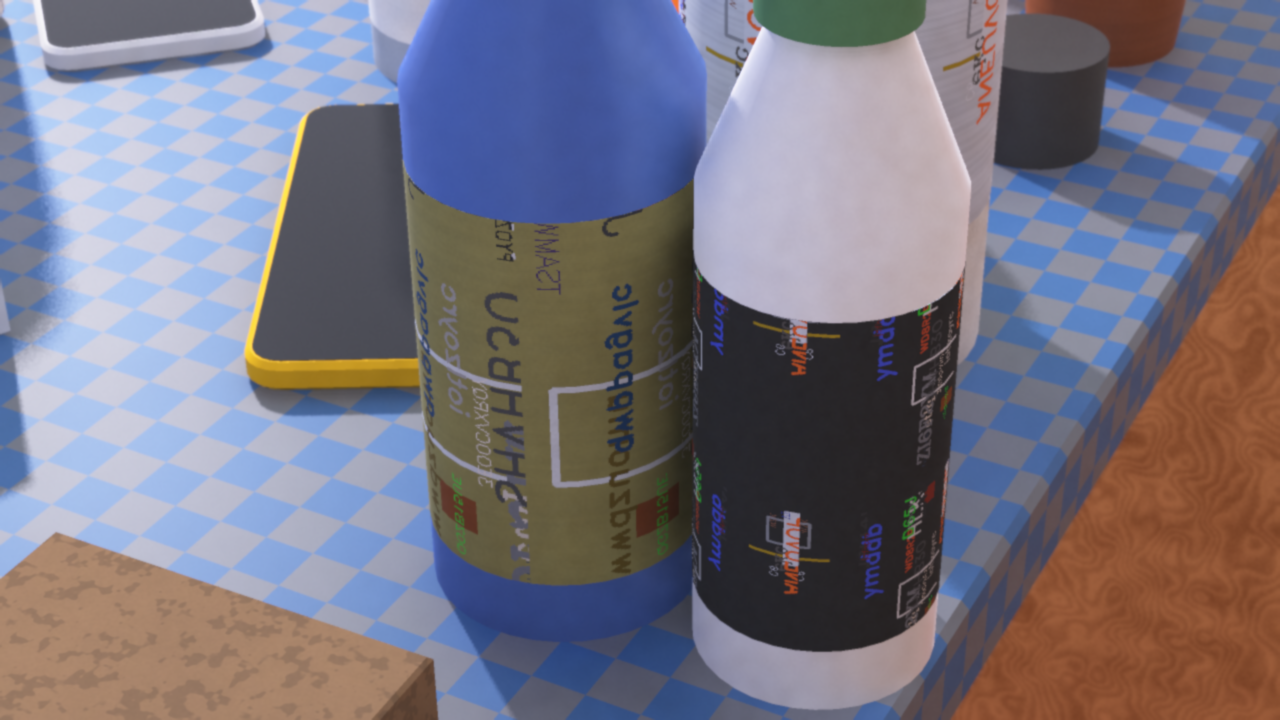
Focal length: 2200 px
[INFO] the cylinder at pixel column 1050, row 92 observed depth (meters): 0.615
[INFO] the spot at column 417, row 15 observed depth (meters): 0.661
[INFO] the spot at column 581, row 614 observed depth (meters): 0.452
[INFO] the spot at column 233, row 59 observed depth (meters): 0.696
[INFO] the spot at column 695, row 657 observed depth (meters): 0.451
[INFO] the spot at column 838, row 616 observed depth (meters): 0.424
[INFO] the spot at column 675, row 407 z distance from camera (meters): 0.437
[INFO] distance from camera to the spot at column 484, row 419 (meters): 0.430
